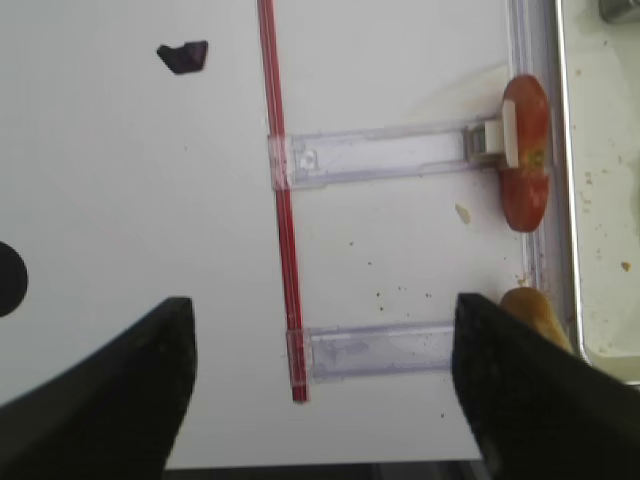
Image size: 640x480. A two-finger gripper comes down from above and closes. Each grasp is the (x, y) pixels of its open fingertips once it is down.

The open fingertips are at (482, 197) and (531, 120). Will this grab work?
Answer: No

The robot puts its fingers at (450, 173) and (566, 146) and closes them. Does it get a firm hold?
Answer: Yes

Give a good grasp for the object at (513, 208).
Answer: [[460, 165], [552, 152]]

